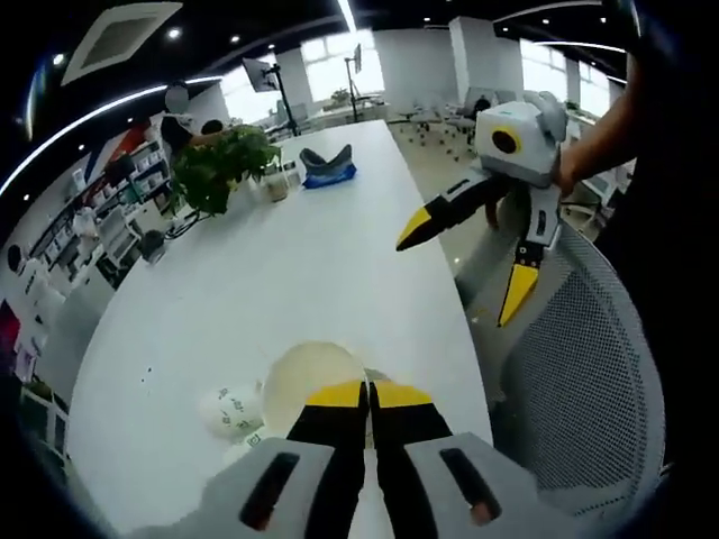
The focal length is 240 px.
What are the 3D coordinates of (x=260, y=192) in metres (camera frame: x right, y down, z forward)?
(-0.401, -0.292, 0.816)

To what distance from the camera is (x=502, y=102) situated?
6.524 ft

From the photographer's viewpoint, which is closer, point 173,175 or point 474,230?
point 173,175

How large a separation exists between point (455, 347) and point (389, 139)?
1061mm

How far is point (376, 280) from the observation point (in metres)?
0.396

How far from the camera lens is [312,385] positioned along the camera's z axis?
0.126 meters

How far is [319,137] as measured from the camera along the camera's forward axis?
1.407 meters

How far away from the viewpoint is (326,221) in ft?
1.841

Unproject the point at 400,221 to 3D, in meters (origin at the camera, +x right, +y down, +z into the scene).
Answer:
(0.078, -0.102, 0.508)

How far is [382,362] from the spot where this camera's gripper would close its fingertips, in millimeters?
183

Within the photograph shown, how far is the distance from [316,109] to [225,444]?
5844 mm

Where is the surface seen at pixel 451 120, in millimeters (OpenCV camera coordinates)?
(1164, -1996, 2606)

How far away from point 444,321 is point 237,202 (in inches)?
27.57

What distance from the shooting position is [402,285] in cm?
37.9

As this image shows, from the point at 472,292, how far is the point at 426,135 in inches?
172.61

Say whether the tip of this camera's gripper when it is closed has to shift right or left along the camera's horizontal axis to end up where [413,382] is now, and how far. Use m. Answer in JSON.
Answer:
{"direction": "right", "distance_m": 0.063}

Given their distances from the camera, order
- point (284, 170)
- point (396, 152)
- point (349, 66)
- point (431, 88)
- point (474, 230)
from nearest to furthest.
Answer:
point (284, 170), point (396, 152), point (474, 230), point (349, 66), point (431, 88)

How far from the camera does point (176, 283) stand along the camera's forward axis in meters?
0.502

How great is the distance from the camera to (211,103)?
13.071 ft

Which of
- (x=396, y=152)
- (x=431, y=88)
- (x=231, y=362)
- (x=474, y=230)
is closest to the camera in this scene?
(x=231, y=362)

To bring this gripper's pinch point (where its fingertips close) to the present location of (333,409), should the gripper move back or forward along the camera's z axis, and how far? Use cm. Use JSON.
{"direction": "back", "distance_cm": 4.1}

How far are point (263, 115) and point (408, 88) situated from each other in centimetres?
334.1

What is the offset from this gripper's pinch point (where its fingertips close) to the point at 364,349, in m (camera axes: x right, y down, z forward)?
(0.002, 0.059, 0.184)

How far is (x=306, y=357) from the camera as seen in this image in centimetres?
12.9

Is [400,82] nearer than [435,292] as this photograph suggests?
No

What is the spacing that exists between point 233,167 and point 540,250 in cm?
73.5

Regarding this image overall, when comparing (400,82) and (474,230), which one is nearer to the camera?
(474,230)
